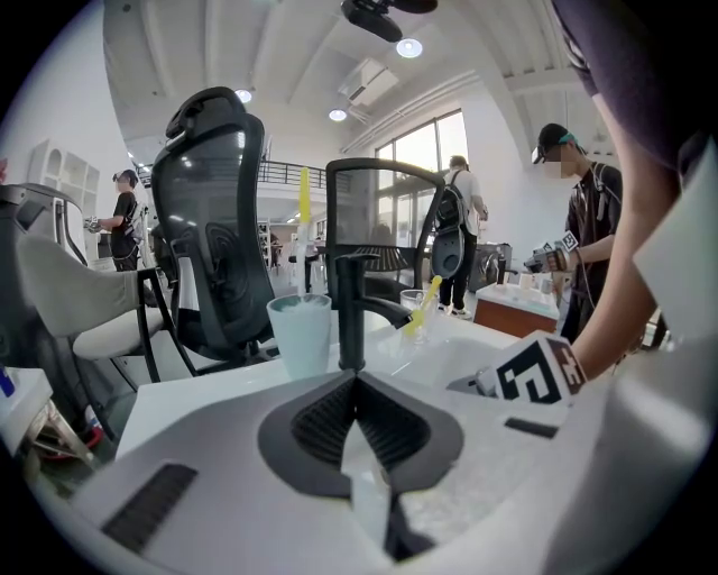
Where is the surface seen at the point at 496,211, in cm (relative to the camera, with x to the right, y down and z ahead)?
(265.1, -146.0, 254.7)

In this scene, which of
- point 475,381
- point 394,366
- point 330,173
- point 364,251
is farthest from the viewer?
point 364,251

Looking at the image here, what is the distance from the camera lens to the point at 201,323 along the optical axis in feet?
1.26

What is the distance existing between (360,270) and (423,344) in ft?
0.71

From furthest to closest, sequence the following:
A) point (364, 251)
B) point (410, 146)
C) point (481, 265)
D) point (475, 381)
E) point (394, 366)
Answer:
point (410, 146) → point (481, 265) → point (364, 251) → point (394, 366) → point (475, 381)

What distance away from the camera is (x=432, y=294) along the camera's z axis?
334 millimetres

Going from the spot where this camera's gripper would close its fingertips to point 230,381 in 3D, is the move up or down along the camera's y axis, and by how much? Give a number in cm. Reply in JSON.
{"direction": "down", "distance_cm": 8.1}

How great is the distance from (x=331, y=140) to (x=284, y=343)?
22.286 feet

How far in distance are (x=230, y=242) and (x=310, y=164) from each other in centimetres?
587.0

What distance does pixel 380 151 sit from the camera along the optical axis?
473.0 centimetres

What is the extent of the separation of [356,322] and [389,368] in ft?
0.33

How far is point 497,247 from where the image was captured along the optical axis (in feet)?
7.18

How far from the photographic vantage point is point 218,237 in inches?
15.66

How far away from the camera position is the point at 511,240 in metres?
2.43

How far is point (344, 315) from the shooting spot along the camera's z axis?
232 millimetres

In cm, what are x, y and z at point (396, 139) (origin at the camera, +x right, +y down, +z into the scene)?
(120.0, -459.7, 419.7)

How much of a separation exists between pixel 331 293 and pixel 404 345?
0.45m

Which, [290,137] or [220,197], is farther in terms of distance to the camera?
[290,137]

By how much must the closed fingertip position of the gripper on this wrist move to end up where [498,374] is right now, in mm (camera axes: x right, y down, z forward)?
(123, 27, 10)

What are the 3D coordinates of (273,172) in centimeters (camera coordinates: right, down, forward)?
(-252.7, -345.5, 417.6)

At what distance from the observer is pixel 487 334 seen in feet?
1.17

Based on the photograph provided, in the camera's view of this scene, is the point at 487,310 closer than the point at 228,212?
No

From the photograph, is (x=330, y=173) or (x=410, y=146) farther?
(x=410, y=146)

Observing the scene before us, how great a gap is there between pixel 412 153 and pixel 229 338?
5627 millimetres

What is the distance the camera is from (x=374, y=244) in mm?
713

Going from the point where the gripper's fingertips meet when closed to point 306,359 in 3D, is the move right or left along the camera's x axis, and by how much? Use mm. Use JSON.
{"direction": "left", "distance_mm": 71}

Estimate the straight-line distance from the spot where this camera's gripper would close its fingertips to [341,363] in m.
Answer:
0.16
